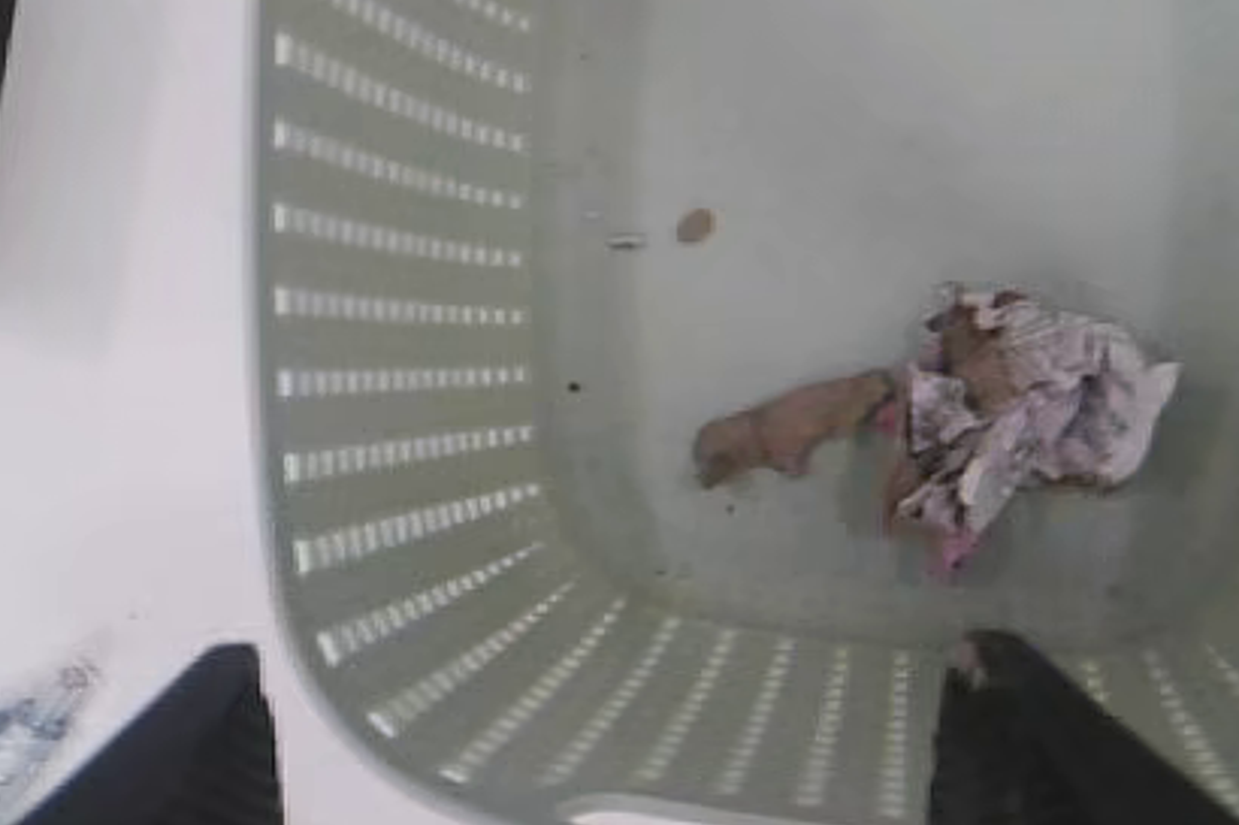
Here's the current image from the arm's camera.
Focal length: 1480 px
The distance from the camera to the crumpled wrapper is 23.9 centimetres.
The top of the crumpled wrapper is 3.4 centimetres above the table.
